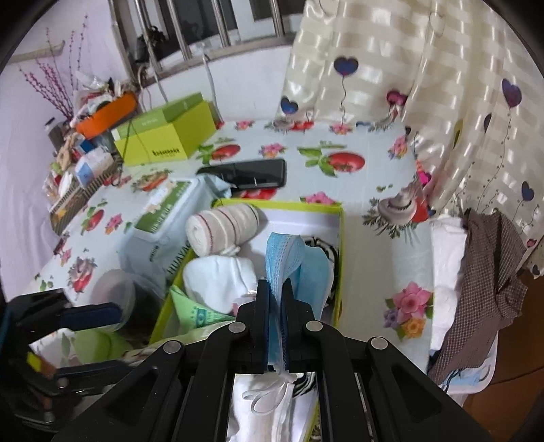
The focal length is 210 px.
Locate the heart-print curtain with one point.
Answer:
[425, 85]

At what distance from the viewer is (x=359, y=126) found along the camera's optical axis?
397mm

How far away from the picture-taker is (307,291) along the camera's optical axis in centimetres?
10.9

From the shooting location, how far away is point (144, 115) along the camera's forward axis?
38.0cm

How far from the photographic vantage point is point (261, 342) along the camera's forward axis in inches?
2.84

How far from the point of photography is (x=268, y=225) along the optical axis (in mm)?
258

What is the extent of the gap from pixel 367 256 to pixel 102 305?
25.3 cm

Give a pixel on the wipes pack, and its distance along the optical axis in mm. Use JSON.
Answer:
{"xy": [163, 211], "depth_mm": 213}

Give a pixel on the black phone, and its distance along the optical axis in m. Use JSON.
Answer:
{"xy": [252, 172], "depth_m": 0.328}

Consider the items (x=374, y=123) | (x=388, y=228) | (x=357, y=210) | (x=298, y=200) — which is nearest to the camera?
(x=388, y=228)

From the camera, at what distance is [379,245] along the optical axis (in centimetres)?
21.4

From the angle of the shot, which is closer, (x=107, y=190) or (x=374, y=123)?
(x=374, y=123)

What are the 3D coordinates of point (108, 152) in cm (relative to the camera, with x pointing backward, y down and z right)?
(-50.8, -26.3, -54.5)

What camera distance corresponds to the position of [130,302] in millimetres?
158

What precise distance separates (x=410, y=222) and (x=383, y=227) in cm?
3.5

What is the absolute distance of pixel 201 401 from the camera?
42mm

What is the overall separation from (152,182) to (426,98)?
590 millimetres

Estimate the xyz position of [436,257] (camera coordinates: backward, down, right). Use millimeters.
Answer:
(-328, 53, 336)

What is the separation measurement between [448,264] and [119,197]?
739 millimetres

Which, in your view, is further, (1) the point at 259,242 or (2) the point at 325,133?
(2) the point at 325,133
